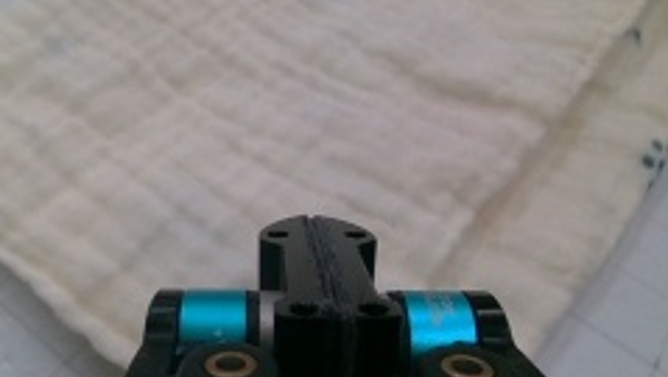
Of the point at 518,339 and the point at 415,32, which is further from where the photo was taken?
the point at 415,32

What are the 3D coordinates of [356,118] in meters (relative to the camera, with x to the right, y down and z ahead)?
(0.005, -0.018, 0.164)

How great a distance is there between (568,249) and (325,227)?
0.246ft

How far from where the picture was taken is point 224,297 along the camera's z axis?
3.34 inches

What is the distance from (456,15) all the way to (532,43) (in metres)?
0.024

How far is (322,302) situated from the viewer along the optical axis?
0.081m

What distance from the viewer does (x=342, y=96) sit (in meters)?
0.168

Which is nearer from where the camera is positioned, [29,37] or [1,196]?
[1,196]

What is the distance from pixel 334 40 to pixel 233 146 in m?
0.052

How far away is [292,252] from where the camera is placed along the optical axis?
9.4cm

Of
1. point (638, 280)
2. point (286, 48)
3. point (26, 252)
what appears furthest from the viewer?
point (286, 48)

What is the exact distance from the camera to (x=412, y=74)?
0.588 ft

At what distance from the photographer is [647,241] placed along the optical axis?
161mm

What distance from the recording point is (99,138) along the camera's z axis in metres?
0.145

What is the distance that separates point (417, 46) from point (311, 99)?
4.2 centimetres

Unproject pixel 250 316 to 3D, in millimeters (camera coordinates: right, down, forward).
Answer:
(-12, 18, 82)

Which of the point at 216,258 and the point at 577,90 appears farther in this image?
the point at 577,90

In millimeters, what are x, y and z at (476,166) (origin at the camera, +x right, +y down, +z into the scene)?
(35, -5, 160)

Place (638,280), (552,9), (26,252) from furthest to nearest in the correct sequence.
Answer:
(552,9) > (638,280) > (26,252)

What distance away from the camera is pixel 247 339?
3.17 inches

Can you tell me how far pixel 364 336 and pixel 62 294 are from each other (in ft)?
0.237

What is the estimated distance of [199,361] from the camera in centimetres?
6.9

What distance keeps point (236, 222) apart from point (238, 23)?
0.071 m
